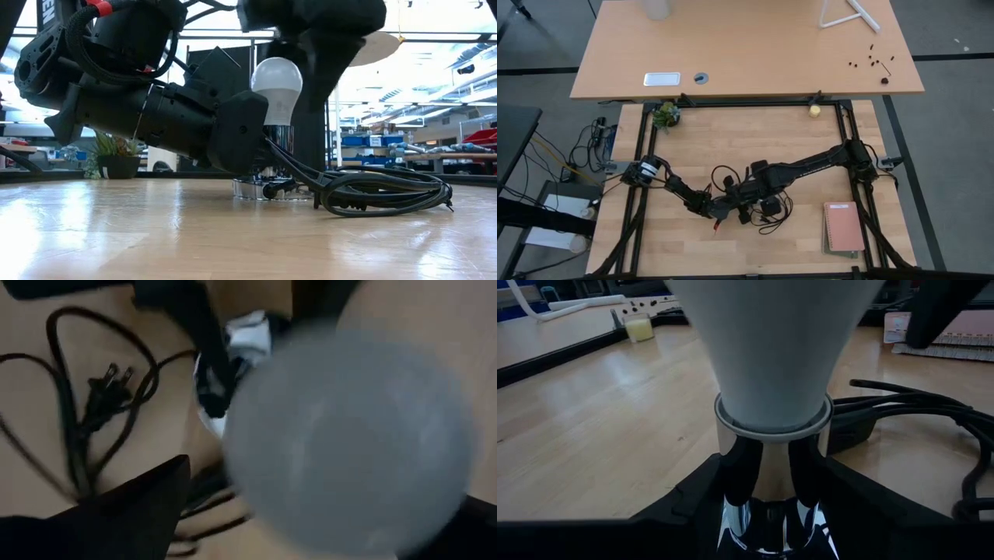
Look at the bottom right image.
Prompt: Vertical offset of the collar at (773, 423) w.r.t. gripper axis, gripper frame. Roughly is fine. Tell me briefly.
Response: It's 3cm up.

